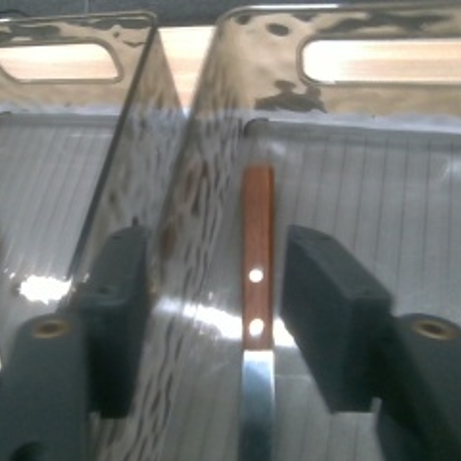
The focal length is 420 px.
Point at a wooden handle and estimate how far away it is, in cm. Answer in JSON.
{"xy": [258, 173], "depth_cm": 22.9}
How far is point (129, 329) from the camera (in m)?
0.077
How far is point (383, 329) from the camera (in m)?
0.071
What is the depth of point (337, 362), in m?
0.075
